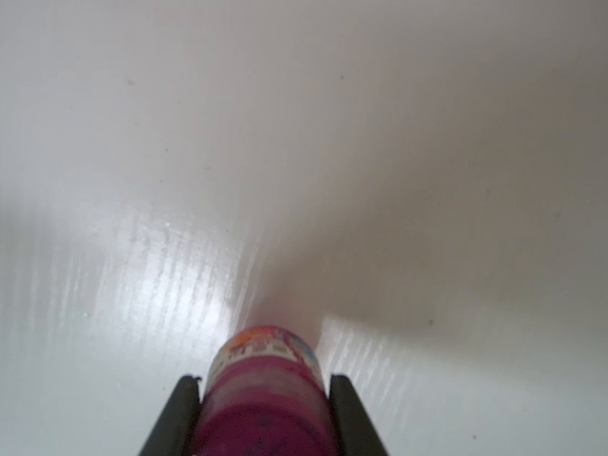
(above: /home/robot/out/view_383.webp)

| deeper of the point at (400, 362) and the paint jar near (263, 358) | the point at (400, 362) |
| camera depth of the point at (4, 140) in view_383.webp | 10 cm |
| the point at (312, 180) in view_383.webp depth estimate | 11 cm |
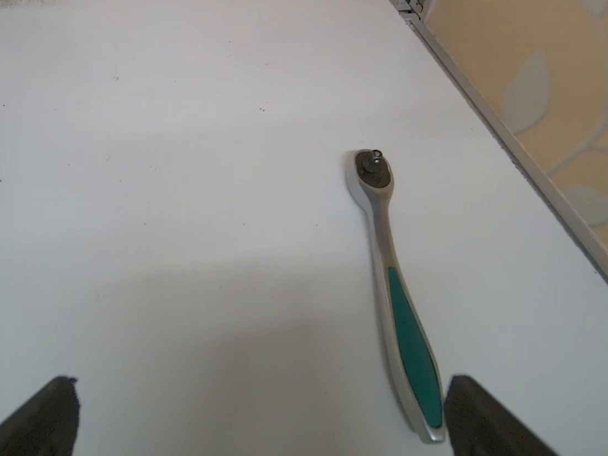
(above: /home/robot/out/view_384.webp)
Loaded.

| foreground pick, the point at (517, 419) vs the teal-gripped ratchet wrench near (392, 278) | the point at (517, 419) |
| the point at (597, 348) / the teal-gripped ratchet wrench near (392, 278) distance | 14 cm |
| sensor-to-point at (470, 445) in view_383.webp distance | 14 cm |
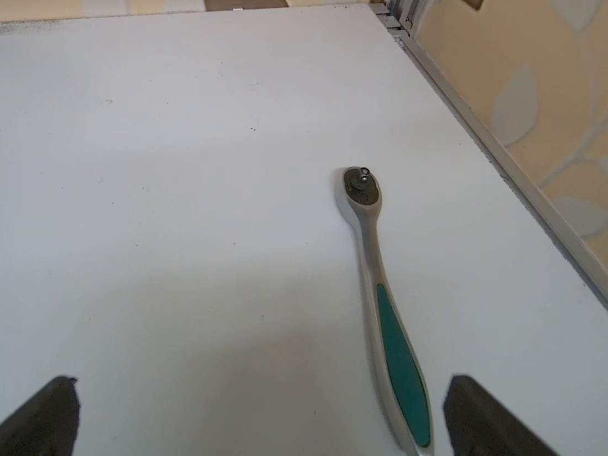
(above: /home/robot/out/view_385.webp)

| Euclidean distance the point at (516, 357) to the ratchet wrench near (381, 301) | 9 cm |
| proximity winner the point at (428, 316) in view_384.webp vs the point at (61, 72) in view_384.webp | the point at (428, 316) in view_384.webp |
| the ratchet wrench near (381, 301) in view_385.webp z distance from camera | 24 cm |
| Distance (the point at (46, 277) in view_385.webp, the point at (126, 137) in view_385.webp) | 12 cm |
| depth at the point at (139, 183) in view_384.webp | 24 cm |
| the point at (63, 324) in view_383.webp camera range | 12 cm |
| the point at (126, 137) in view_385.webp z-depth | 28 cm |
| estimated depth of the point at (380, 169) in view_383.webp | 11 cm |
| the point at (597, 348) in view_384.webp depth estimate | 26 cm |
